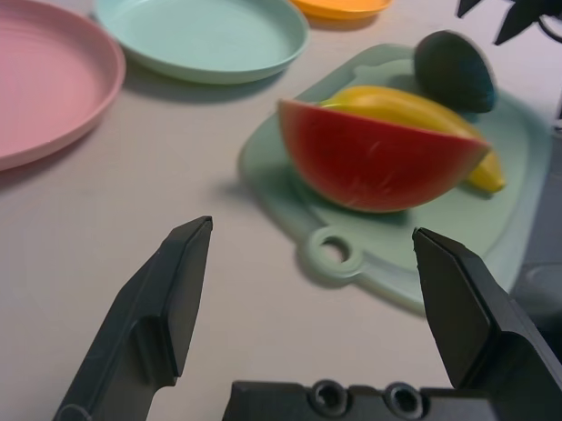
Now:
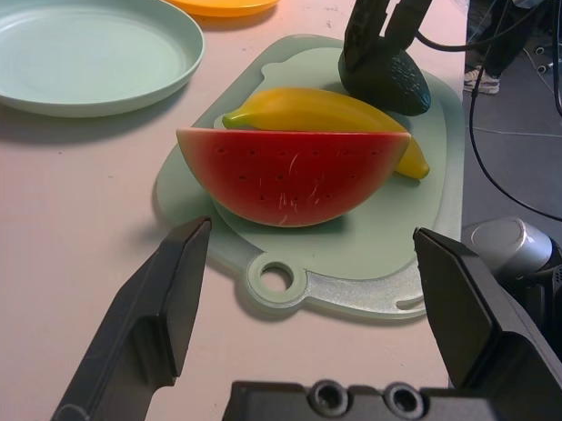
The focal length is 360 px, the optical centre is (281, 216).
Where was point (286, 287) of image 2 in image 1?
[343, 260]
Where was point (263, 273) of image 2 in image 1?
[324, 243]
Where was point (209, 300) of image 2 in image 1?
[272, 255]
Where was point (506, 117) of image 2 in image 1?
out of view
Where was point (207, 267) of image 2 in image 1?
[275, 228]
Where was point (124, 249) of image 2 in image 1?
[208, 197]
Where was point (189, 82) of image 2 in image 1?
[286, 69]
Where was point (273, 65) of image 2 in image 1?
[365, 68]
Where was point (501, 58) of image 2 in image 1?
out of view
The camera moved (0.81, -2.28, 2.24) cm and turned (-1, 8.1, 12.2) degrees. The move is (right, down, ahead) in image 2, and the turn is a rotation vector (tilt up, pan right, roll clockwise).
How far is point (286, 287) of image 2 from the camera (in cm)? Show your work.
Match in image 1: (343, 260)
Lens distortion: small
Corrected for the turn = (343, 260) rotated by (1, -8.1, -12.2) degrees = (299, 245)
Shift in y = 245 − 287 = -42 px
Pixels from centre = 245 − 216 = 29 px
Depth = (focal length × move down − pixels from centre × move ahead) ÷ shift = (360 × (-2.28) − 29 × 2.24) ÷ (-42) = (-820.8 − 64.96) ÷ (-42) = -885.76 ÷ (-42) = 21.1 cm
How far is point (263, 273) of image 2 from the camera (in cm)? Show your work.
Match in image 1: (324, 243)
Lens distortion: small
Corrected for the turn = (324, 243) rotated by (1, -8.1, -12.2) degrees = (277, 232)
Shift in y = 232 − 273 = -41 px
Pixels from centre = 232 − 216 = 16 px
Depth = (focal length × move down − pixels from centre × move ahead) ÷ shift = (360 × (-2.28) − 16 × 2.24) ÷ (-41) = (-820.8 − 35.84) ÷ (-41) = -856.64 ÷ (-41) = 20.9 cm
